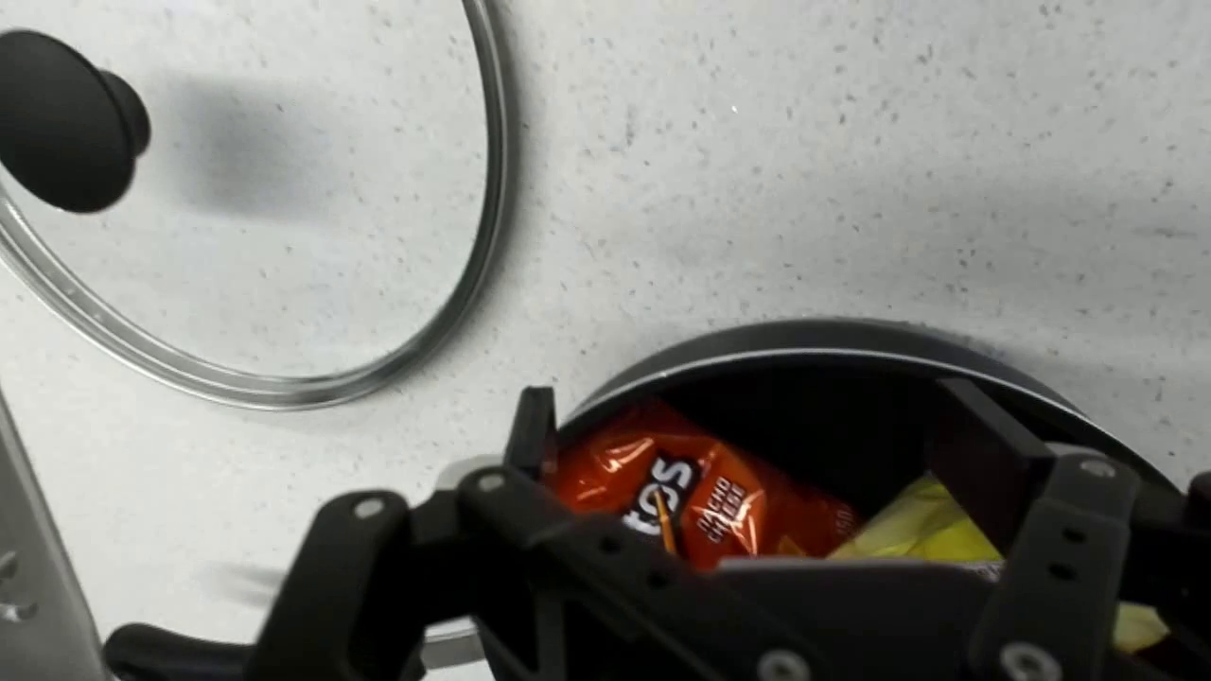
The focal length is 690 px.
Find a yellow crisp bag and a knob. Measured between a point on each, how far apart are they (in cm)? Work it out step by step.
Yellow crisp bag: pixel (922, 528), depth ≈ 22.8 cm
Knob: pixel (73, 114), depth ≈ 22.3 cm
Gap in the image plane ≈ 30.8 cm
Depth gap = 22.8 - 22.3 = 0.5 cm
Total distance = √(gap in the image plane² + depth gap²) = √(30.8² + 0.5²) = 30.8 cm
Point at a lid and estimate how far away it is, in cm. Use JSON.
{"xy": [271, 277], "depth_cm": 31.6}
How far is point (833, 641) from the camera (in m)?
0.080
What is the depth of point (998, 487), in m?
0.130
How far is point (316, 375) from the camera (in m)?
0.335
